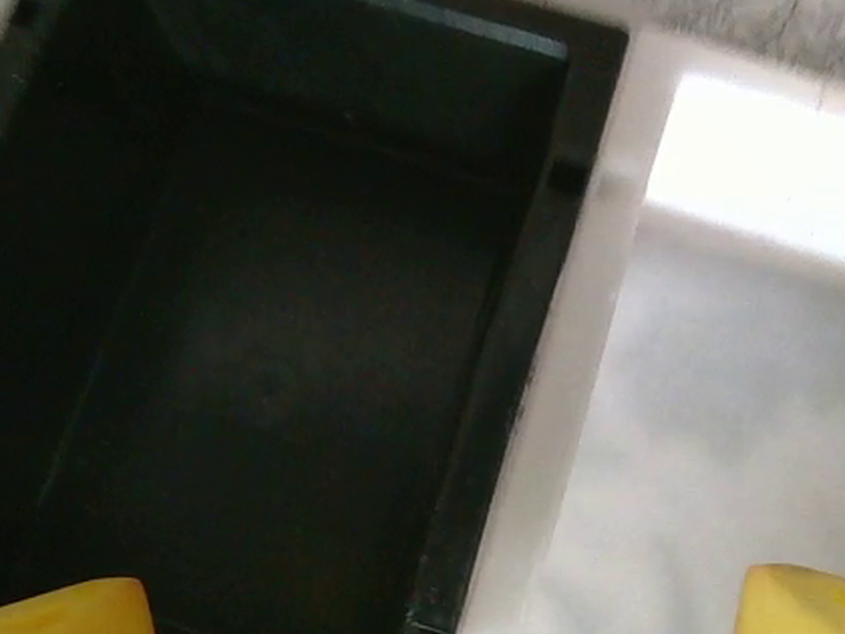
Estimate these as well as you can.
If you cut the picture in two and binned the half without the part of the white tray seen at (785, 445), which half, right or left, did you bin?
Left
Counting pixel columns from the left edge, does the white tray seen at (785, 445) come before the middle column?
No
